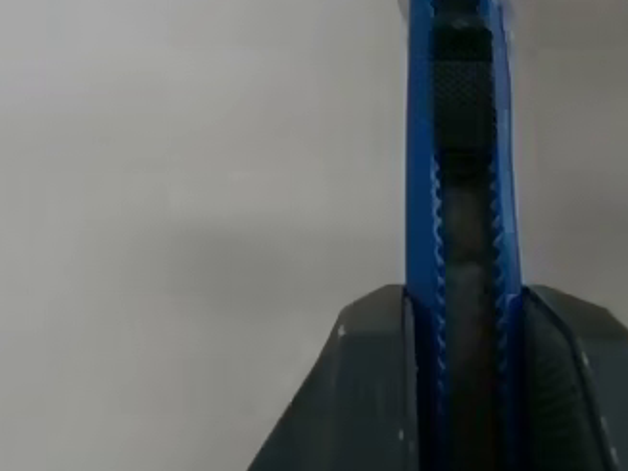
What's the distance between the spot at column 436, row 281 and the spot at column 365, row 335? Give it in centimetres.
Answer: 1.7 cm
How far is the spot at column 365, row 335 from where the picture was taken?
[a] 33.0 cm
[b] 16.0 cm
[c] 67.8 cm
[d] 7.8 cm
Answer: d
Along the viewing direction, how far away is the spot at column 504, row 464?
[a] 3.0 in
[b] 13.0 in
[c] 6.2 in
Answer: a
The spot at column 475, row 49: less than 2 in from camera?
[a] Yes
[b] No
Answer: b
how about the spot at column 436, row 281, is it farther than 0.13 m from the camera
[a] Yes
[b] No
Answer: b
